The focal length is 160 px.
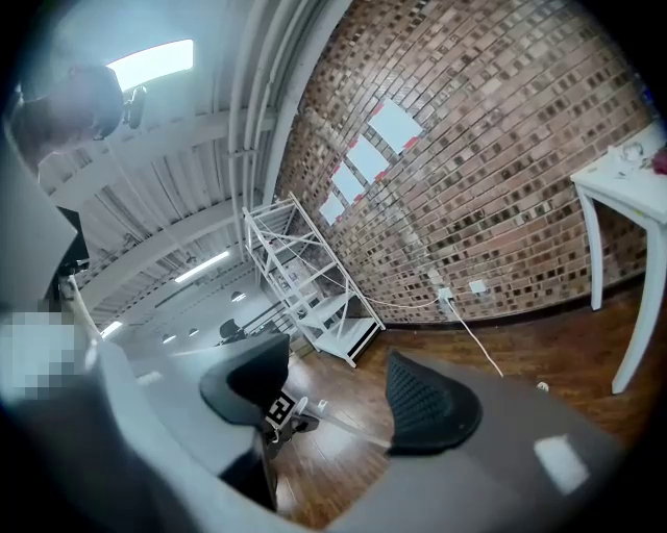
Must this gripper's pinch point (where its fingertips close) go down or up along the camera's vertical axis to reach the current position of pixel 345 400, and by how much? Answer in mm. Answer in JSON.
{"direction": "down", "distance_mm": 1133}

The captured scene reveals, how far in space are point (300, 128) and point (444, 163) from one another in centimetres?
125.7

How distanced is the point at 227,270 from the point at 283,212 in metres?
3.82

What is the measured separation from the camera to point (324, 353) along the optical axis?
2.07m

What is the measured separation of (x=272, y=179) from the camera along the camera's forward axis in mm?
1964

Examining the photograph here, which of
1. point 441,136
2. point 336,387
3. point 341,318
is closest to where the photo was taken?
point 441,136

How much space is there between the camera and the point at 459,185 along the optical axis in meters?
0.66

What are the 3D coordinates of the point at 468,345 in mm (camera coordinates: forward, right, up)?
(836, 943, -602)

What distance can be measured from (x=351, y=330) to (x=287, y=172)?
205.3 centimetres

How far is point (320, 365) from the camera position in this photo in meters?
1.82

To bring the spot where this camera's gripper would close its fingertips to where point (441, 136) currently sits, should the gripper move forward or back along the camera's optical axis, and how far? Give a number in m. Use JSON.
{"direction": "forward", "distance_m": 0.488}

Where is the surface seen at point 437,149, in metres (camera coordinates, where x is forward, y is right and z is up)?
(0.646, 0.541, 0.586)

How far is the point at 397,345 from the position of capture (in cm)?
136.8

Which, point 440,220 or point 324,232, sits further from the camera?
point 324,232

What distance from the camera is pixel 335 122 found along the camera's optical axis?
952 millimetres

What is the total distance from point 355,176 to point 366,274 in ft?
2.98

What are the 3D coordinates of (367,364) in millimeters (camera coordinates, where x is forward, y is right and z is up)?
(1363, 317, -1027)

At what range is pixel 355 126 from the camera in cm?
87.5

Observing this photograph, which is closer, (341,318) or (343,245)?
(343,245)

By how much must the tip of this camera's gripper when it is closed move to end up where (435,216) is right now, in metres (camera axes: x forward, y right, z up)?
(0.735, 0.611, 0.319)

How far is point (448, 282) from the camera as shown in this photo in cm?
96.0

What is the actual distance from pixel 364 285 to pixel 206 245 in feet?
11.40

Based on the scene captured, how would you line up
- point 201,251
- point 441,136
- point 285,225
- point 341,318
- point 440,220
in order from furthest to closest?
point 201,251 > point 341,318 > point 285,225 > point 440,220 > point 441,136

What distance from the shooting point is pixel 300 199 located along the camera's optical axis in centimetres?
172.6

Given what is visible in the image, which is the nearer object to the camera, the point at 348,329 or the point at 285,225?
the point at 348,329

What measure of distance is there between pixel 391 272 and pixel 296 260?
1.75 m

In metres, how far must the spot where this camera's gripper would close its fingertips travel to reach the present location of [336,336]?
2.07
